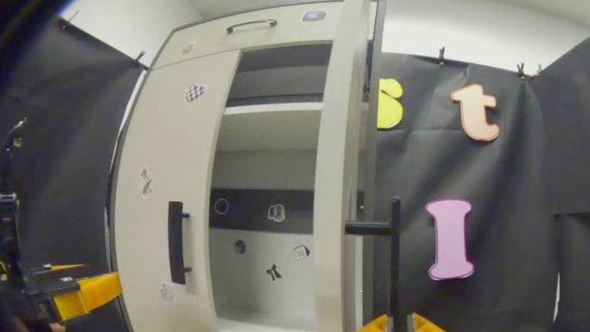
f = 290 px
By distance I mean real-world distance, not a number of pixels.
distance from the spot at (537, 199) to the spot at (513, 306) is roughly 31.8 cm
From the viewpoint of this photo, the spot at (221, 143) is 73.2 cm away.
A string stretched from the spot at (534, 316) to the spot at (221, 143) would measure 96.5 cm.
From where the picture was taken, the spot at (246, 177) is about 80.1 cm away.
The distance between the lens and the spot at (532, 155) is 51.1 cm.
